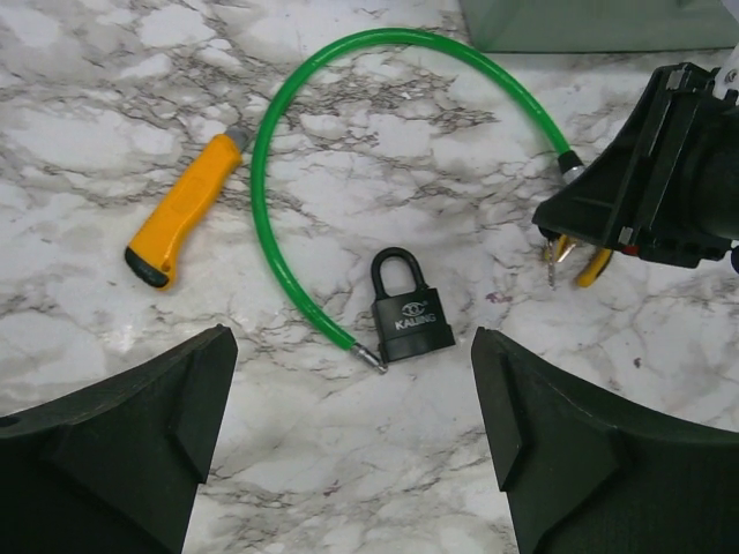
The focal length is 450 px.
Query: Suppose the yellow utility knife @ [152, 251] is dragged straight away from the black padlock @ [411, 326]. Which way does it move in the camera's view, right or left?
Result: Left.
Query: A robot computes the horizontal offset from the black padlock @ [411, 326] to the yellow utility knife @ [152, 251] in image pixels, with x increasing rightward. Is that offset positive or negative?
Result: Negative.
